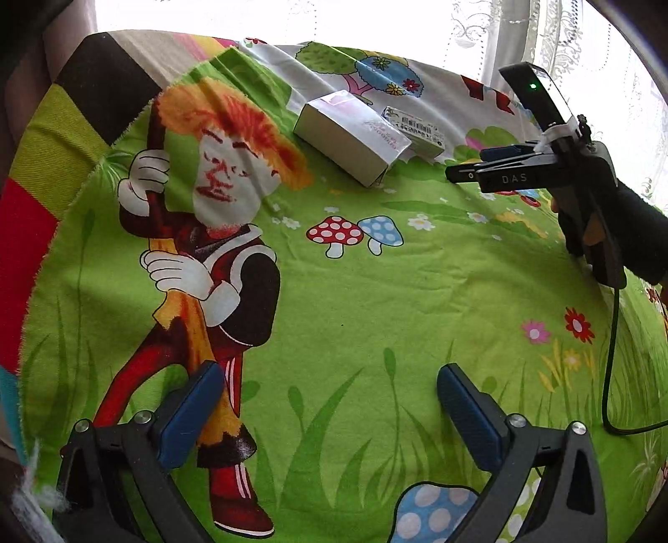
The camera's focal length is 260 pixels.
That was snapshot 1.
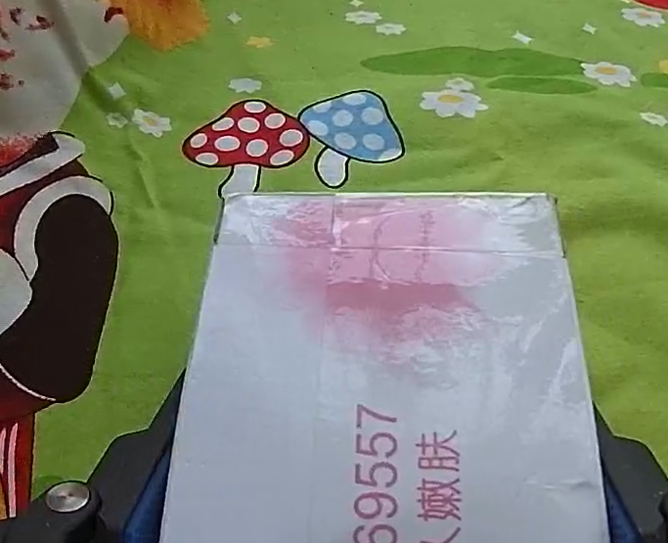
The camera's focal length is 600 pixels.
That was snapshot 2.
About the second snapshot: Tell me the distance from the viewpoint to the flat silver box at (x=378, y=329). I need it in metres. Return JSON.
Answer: {"result_m": 0.097}
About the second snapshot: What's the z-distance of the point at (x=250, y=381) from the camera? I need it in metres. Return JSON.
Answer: {"result_m": 0.093}
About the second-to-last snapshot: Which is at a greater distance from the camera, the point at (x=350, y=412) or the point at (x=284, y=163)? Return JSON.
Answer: {"result": "point at (x=284, y=163)"}
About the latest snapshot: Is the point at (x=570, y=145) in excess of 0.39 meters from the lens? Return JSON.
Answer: {"result": false}
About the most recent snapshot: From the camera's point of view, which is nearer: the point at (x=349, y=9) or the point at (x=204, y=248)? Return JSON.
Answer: {"result": "point at (x=204, y=248)"}
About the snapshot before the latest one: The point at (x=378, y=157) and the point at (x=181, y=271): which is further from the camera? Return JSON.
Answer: {"result": "point at (x=378, y=157)"}
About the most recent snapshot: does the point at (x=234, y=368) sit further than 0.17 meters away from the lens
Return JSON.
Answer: {"result": false}
